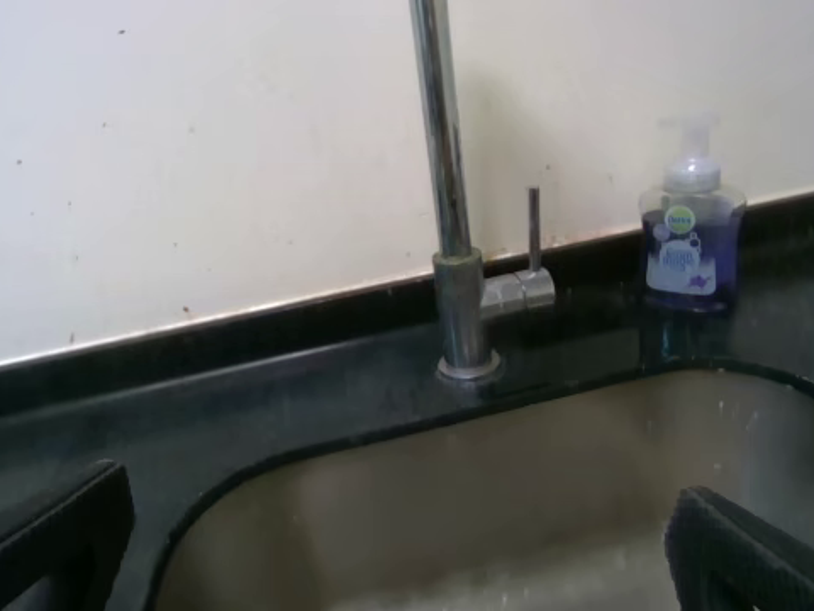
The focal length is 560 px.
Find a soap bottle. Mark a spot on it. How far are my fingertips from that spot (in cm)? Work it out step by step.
Where the fingertips would meet: pixel (401, 508), depth ≈ 9.7 cm
Soap bottle: pixel (691, 209), depth ≈ 48.4 cm
Forward = object depth − fingertip depth = 48.4 − 9.7 = 38.7 cm
Right of the fingertips ≈ 25.5 cm
Down from the fingertips ≈ -12.3 cm
Straight-line distance = √(forward² + right² + down²) = √(38.7² + 25.5² + (-12.3)²) = 48.0 cm
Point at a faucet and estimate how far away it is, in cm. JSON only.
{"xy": [475, 299], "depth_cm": 42.4}
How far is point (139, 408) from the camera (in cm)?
47.1
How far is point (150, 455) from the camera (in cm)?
40.8
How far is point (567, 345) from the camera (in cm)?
46.6
